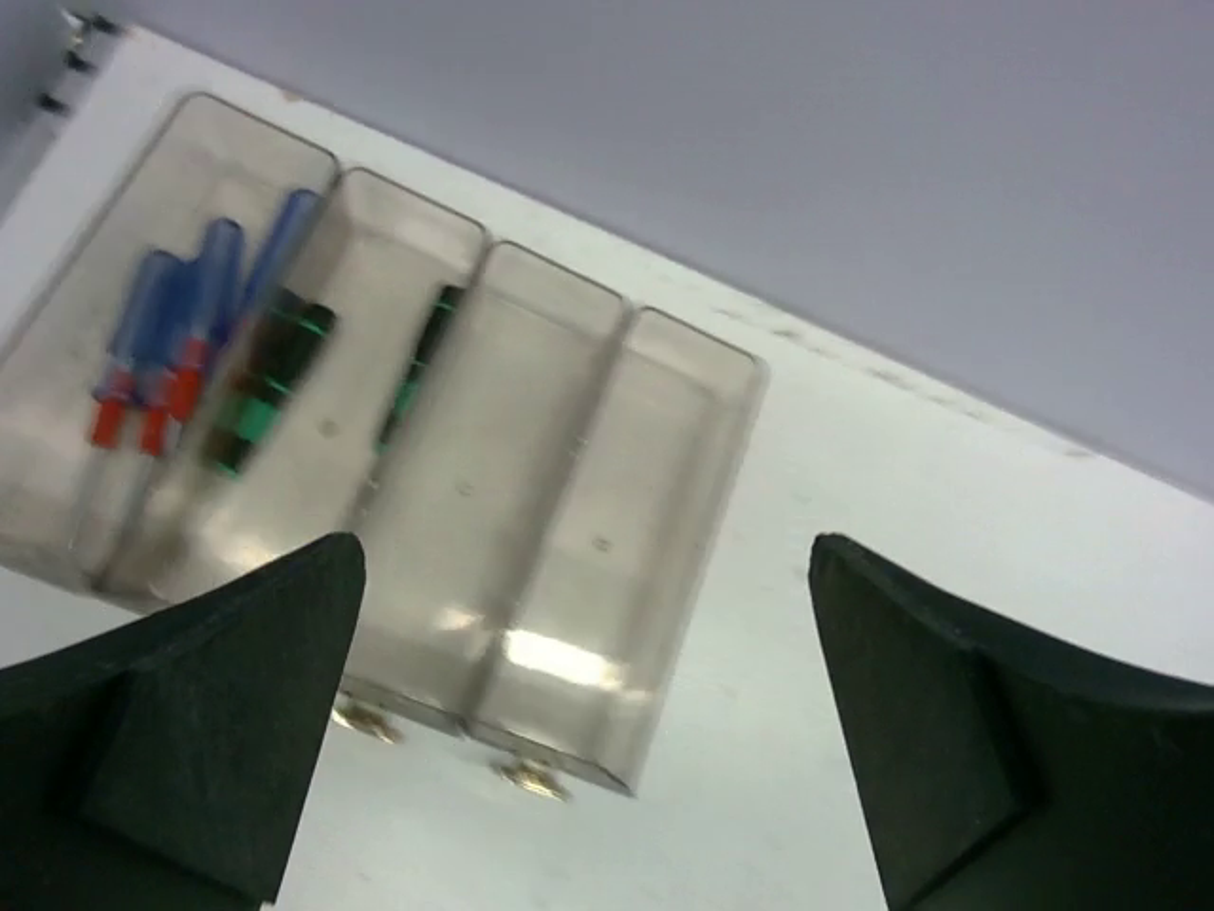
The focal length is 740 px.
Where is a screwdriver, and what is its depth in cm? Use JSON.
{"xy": [448, 298], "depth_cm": 41.6}
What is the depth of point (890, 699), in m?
0.11
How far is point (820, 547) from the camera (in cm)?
14.3
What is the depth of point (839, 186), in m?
0.37
